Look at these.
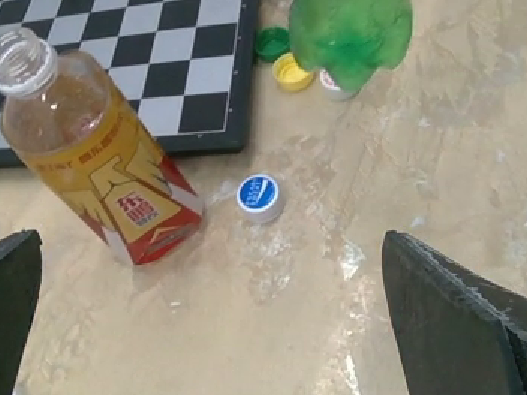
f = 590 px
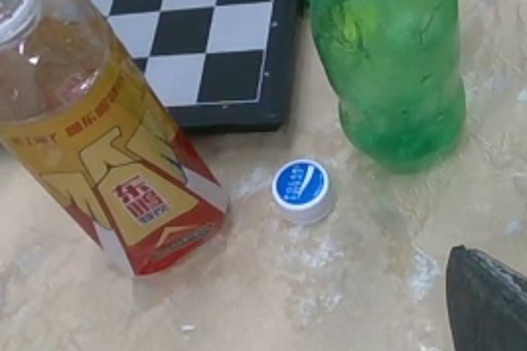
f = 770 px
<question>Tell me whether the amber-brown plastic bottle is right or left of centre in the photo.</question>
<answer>Left</answer>
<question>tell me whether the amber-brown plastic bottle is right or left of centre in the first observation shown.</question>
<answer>Left</answer>
